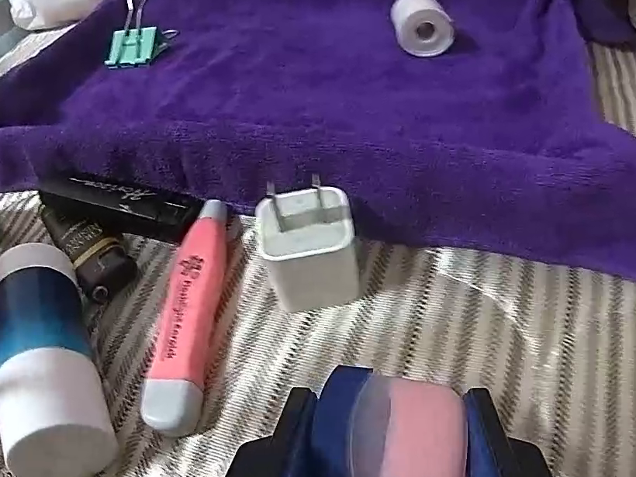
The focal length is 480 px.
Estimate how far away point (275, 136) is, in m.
0.142
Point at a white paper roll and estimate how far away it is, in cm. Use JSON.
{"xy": [420, 22], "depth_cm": 21.9}
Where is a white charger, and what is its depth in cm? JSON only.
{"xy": [304, 229], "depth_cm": 13.2}
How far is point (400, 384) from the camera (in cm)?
10.9
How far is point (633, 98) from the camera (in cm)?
22.1
